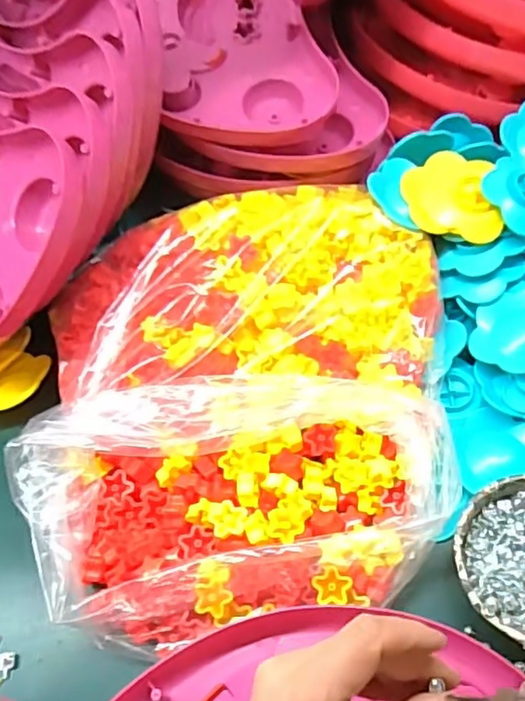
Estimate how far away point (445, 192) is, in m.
0.496
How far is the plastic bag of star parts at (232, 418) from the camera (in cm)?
46.0
